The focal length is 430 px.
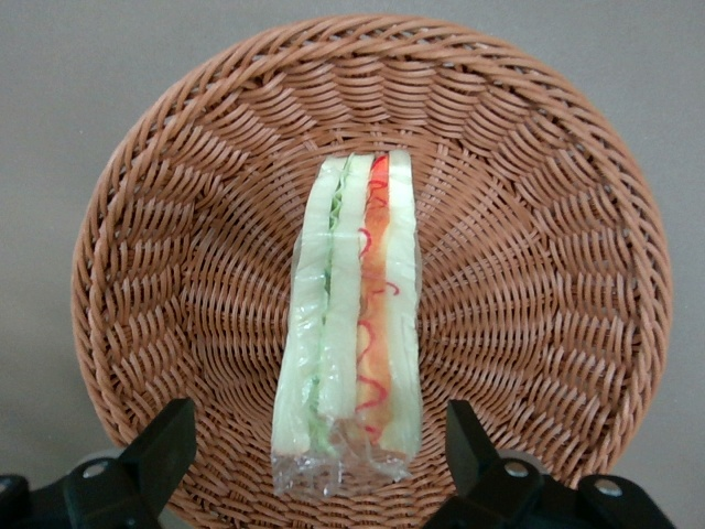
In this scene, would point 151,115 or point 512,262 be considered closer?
point 151,115

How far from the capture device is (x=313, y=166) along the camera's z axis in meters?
0.233

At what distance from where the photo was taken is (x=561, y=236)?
23.1 cm

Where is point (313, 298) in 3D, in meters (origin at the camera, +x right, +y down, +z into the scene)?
(-0.016, 0.010, 0.161)

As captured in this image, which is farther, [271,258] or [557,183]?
[271,258]

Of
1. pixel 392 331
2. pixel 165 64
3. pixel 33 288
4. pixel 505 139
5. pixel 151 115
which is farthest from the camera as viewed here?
pixel 33 288

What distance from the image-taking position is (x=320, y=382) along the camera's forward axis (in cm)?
14.0

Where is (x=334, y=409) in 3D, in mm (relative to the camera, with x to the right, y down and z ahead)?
(-7, 44, 135)

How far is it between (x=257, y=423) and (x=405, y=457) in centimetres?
15.9

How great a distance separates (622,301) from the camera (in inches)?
8.30

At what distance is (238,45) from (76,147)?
0.135 metres

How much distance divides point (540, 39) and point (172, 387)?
0.925 feet

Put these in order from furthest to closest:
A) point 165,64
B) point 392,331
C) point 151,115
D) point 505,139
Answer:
point 165,64, point 505,139, point 151,115, point 392,331

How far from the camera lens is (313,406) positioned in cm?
13.6

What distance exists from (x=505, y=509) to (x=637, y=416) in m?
0.169

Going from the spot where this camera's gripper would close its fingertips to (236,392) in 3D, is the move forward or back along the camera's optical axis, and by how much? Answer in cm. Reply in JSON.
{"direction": "forward", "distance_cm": 10.3}

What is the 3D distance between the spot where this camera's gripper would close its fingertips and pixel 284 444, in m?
0.032

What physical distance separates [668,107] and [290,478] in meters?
0.264

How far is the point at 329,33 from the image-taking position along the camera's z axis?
0.586 feet

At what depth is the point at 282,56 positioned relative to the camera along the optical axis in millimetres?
181

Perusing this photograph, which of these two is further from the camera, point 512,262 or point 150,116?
point 512,262

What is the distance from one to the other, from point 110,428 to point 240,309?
9.1 cm

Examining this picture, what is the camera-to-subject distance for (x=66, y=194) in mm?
256

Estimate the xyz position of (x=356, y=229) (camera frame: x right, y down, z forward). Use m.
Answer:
(0.000, -0.017, 0.181)

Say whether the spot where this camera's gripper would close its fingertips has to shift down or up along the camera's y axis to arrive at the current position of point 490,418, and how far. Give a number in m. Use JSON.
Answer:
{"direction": "down", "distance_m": 0.040}

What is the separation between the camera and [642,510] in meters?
0.089

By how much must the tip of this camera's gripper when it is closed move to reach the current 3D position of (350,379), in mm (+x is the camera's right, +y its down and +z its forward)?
(11, -16, -22)
